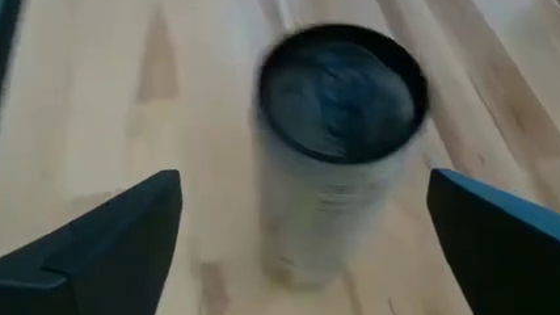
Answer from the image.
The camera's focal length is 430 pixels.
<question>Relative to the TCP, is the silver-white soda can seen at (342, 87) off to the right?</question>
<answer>Yes</answer>
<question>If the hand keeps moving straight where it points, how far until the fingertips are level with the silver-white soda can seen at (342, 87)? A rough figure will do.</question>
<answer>Approx. 4 centimeters</answer>
